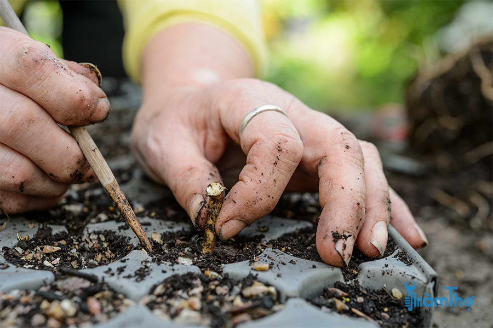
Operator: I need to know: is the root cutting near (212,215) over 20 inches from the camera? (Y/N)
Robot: N
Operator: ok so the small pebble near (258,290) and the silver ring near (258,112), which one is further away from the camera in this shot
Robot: silver ring
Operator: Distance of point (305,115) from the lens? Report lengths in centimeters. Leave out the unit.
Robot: 28.8
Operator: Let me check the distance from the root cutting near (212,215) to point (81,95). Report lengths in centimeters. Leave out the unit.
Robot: 8.2
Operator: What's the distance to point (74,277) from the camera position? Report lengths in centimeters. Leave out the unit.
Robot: 22.8
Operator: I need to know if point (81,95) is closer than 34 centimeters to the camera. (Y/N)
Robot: Y
